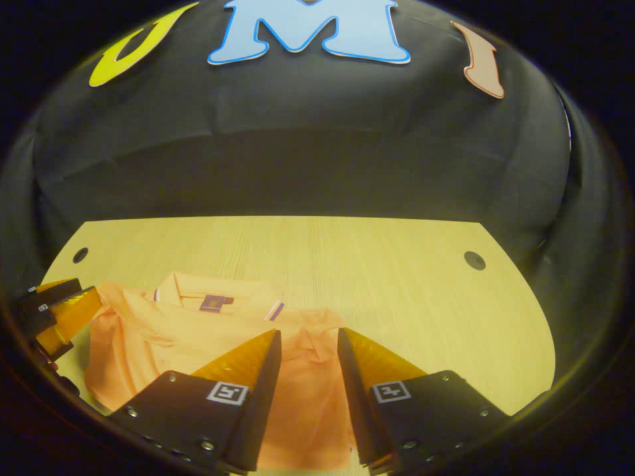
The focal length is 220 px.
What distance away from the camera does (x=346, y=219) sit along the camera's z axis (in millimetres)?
405

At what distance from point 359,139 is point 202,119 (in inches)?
10.98

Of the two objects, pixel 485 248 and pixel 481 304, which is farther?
pixel 485 248

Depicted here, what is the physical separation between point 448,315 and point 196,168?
0.505 meters

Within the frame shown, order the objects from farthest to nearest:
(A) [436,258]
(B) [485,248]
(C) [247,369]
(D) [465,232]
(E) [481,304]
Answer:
1. (D) [465,232]
2. (B) [485,248]
3. (A) [436,258]
4. (E) [481,304]
5. (C) [247,369]

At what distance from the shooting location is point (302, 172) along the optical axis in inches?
14.23

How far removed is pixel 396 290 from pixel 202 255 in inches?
11.77

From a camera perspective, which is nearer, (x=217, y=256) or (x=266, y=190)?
(x=217, y=256)

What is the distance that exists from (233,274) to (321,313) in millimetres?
135

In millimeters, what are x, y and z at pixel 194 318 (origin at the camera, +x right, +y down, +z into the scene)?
(-144, 107, 201)

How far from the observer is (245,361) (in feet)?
0.291

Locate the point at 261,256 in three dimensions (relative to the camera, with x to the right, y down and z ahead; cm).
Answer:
(-8.4, 3.1, 30.9)

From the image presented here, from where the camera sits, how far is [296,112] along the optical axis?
0.287 meters

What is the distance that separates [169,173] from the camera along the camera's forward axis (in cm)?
32.5

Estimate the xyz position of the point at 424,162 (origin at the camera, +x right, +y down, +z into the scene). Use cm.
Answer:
(21.3, -17.1, 35.7)

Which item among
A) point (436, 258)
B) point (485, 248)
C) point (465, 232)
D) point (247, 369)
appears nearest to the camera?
point (247, 369)

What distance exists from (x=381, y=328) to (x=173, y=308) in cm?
25.9

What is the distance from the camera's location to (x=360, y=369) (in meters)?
0.085

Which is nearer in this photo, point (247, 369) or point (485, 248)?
point (247, 369)

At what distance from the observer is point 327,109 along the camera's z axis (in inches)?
11.31

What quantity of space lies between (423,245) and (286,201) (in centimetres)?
27.7

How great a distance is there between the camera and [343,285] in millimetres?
278

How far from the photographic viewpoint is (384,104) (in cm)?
28.2
